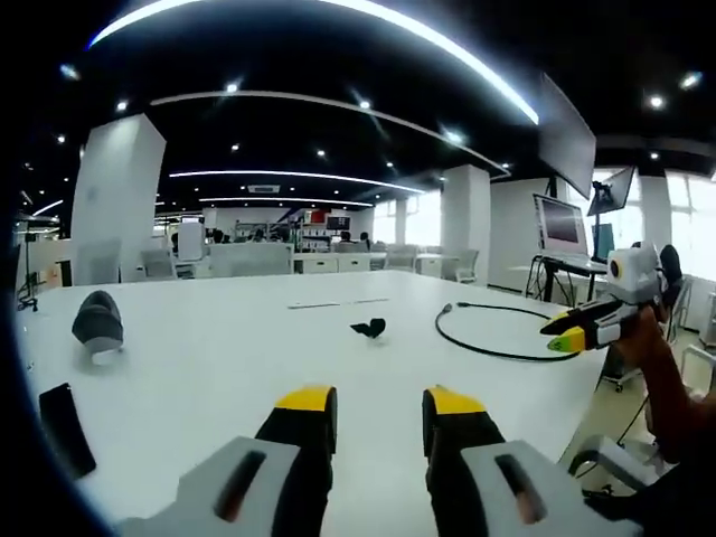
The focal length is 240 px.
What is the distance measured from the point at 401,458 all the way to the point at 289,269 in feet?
4.230

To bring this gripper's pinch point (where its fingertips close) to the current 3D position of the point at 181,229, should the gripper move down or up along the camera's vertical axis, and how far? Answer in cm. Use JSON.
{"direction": "up", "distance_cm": 54.9}

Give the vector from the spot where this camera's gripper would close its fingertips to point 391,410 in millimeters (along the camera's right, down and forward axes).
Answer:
(18, 90, 95)

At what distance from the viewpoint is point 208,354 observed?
0.292 m

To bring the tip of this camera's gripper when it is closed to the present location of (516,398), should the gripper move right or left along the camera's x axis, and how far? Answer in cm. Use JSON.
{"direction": "right", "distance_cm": 16.7}

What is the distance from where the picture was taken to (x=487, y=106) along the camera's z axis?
2.541 metres

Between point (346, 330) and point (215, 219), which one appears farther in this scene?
point (215, 219)

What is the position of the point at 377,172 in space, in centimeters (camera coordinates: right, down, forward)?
(4.5, -271.7, 586.0)

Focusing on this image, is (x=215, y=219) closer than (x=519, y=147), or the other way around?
(x=519, y=147)

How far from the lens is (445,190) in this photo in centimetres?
498.6

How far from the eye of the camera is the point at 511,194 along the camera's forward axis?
5.063 meters

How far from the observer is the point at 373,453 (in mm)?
156

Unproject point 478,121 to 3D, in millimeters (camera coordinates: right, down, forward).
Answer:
(1661, -2500, 2976)

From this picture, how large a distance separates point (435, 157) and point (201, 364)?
536.6 centimetres

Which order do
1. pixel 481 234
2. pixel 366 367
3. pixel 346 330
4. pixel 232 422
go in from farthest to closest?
pixel 481 234
pixel 346 330
pixel 366 367
pixel 232 422

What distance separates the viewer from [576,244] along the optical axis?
2.448ft

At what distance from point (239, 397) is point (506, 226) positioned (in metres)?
6.307

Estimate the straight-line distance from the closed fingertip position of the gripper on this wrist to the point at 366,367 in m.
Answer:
0.202

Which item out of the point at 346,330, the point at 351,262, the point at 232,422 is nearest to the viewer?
the point at 232,422

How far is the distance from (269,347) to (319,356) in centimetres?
9.3

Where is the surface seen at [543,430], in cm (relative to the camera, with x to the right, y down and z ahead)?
(16.5, 15.2, 15.0)

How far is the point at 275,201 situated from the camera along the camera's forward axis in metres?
6.581

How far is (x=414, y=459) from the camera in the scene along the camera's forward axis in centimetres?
14.8

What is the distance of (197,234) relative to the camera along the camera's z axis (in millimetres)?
2010

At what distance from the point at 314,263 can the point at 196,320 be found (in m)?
2.240

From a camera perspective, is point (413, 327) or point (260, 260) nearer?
point (413, 327)

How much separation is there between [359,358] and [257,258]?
1.084m
